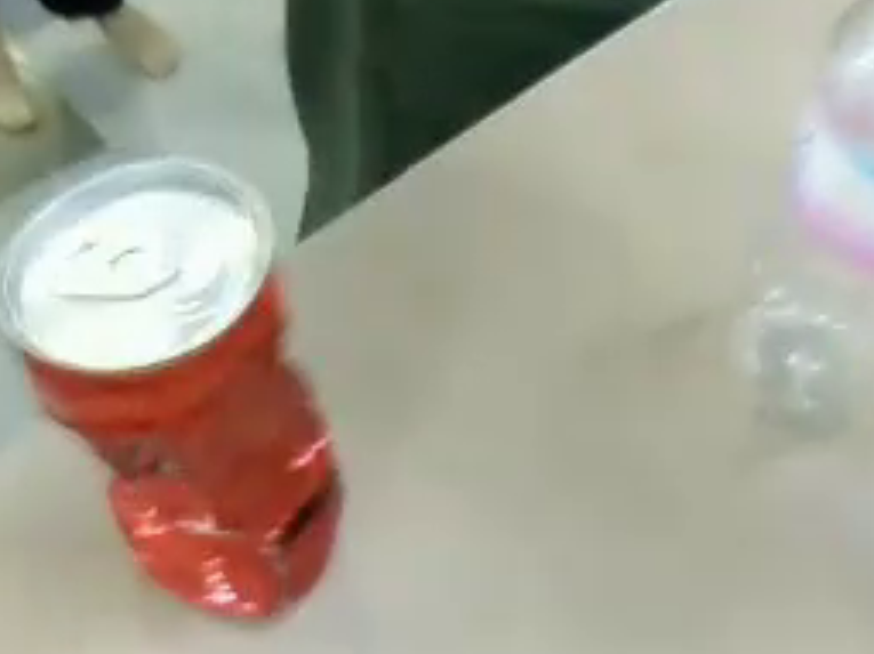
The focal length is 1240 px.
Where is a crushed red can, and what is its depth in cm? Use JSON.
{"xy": [135, 285], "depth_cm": 22.1}
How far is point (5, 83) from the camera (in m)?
1.569
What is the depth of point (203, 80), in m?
1.656
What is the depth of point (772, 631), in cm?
32.2
